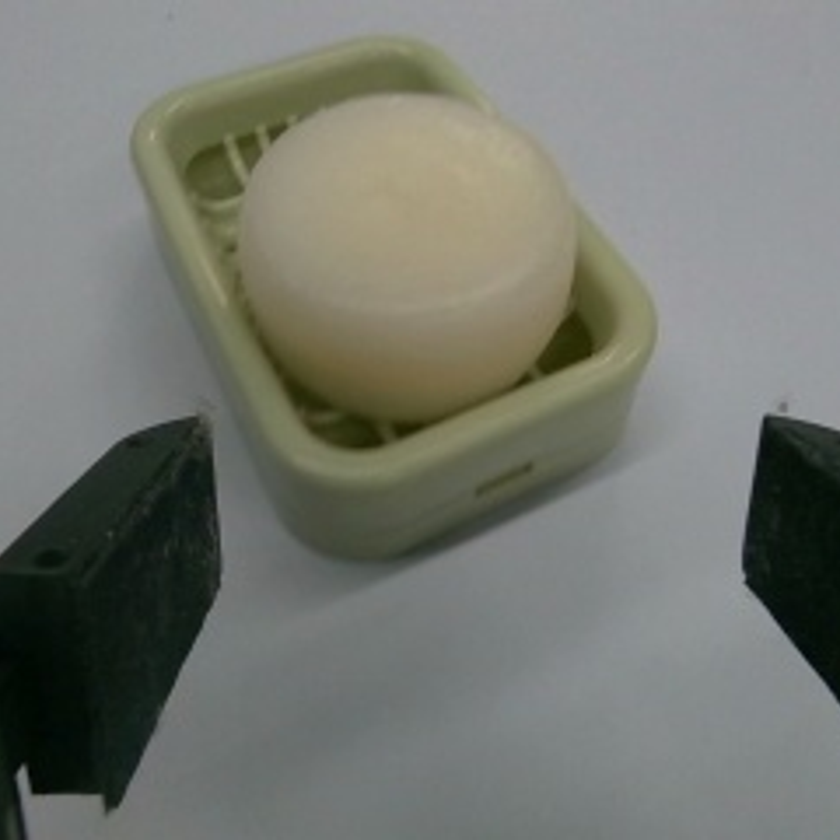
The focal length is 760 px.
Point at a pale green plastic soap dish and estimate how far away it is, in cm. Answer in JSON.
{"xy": [379, 484], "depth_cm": 13.6}
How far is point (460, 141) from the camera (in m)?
0.150
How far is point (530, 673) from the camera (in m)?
0.149
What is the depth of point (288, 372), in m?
0.153
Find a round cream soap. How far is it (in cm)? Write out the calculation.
Position in the image: (411, 218)
Endpoints: (239, 257), (572, 257)
Apparent size = 572 - 239 = 333 px
Physical size: about 6.4 cm
Distance = focal length * physical size / apparent size = 760 * 6.4 / 333 = 14.6 cm
